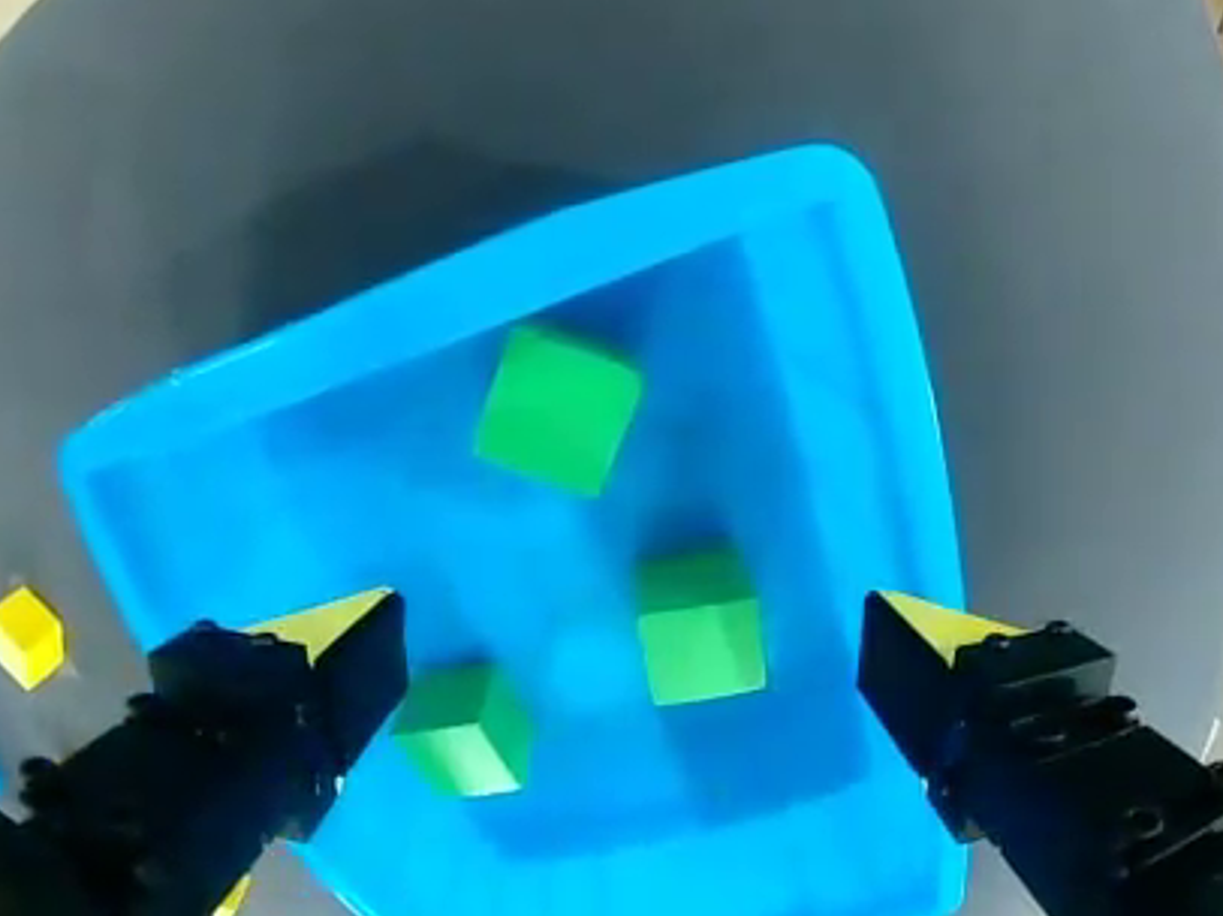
- width of the green cube located at <558, 411> in scene: 2.9 cm
- camera-to-green cube located at <558, 411> distance: 13.0 cm
